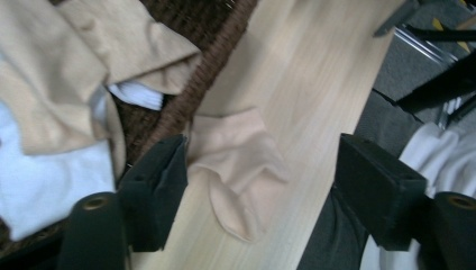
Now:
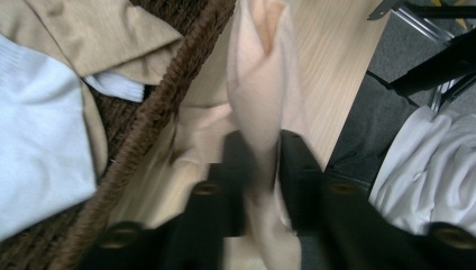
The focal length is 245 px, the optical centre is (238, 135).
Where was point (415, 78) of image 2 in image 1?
[421, 96]
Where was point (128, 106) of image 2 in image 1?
[146, 114]
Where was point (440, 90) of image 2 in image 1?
[446, 110]
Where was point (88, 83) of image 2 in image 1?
[111, 92]
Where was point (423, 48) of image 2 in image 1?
[427, 70]
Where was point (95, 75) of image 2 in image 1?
[118, 85]
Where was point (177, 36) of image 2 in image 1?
[196, 50]
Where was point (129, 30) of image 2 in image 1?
[152, 44]
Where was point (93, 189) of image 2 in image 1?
[112, 190]
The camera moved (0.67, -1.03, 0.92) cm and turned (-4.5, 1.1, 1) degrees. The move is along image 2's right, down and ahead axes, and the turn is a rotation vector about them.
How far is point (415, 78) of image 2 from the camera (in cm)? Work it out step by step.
In image 1: (421, 96)
Lens distortion: small
With the camera's turn undone = (421, 96) rotated by (4.5, -1.1, -1) degrees = (416, 73)
Shift in y = 73 - 78 = -5 px, too small to triangulate
Depth: about 48.1 cm
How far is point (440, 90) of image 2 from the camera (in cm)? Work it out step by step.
In image 1: (446, 110)
Lens distortion: small
With the camera's turn undone = (446, 110) rotated by (4.5, -1.1, -1) degrees = (440, 87)
Shift in y = 87 - 90 = -3 px, too small to triangulate
Depth: about 117.4 cm
